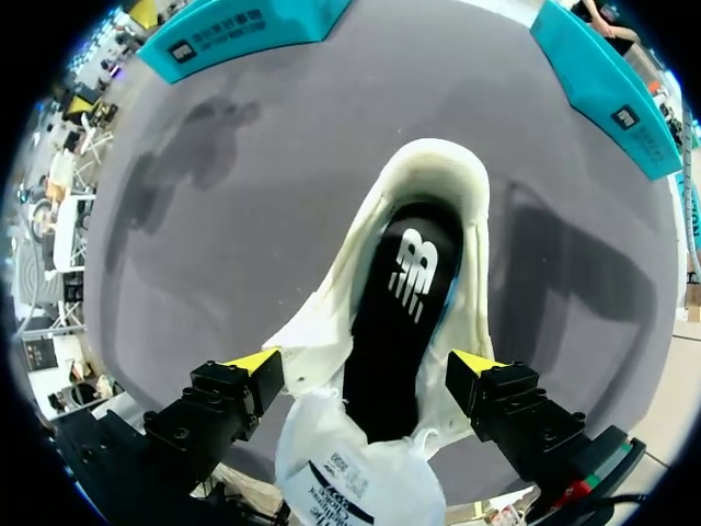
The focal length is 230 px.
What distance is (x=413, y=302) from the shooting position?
0.502 feet

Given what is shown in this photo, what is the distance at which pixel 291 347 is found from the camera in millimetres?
104

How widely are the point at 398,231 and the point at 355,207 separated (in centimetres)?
6.0

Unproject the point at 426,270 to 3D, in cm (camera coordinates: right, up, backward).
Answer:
(4.0, 0.0, -14.9)

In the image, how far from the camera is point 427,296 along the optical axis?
149mm

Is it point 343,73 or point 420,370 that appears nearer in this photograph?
point 420,370

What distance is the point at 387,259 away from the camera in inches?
6.26

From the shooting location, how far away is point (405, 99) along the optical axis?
19.8 centimetres

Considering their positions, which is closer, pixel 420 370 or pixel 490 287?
pixel 420 370

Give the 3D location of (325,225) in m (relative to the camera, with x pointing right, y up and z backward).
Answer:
(-0.035, 0.039, -0.199)

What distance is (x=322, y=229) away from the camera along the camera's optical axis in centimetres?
19.9

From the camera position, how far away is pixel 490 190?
192mm

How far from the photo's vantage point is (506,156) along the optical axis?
0.628 ft

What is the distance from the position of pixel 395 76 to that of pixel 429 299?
0.25m

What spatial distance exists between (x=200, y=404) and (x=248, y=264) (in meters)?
0.17

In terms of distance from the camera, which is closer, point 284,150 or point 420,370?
point 420,370

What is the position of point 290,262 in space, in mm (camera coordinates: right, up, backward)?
(-67, 6, -200)

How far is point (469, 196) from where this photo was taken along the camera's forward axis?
0.307 ft

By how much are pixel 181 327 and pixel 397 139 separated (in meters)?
0.32

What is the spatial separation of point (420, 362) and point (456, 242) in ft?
0.28

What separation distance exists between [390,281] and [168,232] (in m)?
0.28
